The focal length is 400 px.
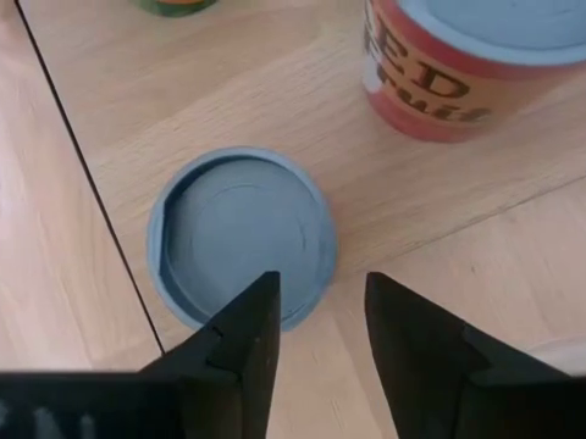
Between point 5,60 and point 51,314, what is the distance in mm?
152

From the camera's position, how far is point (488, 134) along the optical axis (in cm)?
14.9

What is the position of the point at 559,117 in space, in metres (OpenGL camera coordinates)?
(0.097, 0.037, -0.145)

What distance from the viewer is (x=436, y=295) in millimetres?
195

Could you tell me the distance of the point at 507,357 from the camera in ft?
0.201

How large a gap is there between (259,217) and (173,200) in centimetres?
2.9

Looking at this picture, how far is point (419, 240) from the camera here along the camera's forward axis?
0.505 ft

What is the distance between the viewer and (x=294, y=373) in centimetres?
20.8

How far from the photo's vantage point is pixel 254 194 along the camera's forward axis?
5.00 inches

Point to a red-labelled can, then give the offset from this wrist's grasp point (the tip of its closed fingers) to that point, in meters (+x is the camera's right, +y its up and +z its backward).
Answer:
(501, 61), offset (0.027, 0.046, 0.039)

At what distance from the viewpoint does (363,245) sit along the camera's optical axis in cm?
15.7

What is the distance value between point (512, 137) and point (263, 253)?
101mm

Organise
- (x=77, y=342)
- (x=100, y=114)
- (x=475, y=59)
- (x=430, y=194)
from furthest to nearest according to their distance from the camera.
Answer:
(x=77, y=342) > (x=100, y=114) > (x=430, y=194) > (x=475, y=59)

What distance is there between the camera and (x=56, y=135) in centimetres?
22.7

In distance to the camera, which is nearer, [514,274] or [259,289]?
[259,289]

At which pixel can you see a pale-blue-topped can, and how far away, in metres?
(243, 238), 0.129 metres

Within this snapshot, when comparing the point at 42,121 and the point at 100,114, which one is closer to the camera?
the point at 100,114

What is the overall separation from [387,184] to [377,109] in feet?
0.094

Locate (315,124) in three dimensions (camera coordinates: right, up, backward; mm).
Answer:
(9, 38, -159)
